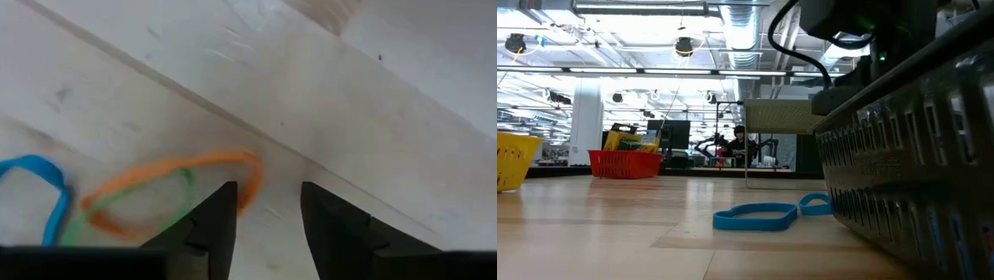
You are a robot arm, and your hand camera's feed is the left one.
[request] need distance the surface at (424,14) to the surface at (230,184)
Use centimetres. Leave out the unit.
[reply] 9.3
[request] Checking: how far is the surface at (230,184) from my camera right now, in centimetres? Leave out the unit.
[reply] 10.0
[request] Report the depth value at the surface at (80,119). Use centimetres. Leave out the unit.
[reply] 10.5
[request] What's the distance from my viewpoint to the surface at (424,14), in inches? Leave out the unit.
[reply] 3.9
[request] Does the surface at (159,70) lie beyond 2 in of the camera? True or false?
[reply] true
